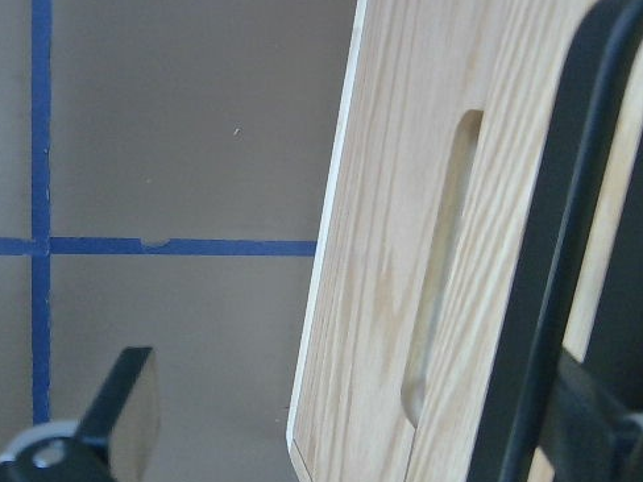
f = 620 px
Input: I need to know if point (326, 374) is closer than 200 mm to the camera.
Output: No
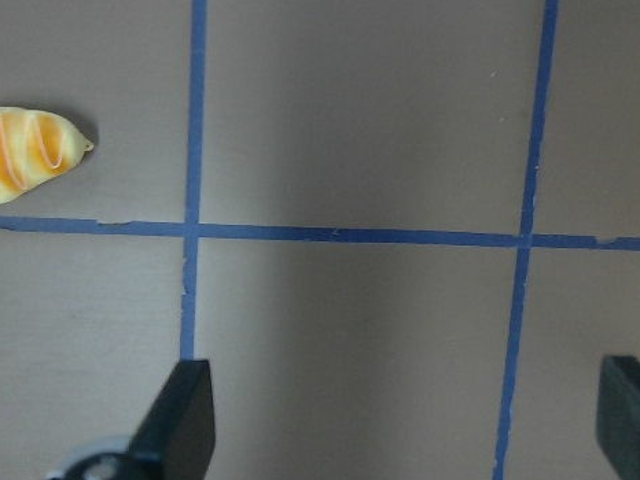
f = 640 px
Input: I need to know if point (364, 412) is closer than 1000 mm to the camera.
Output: Yes
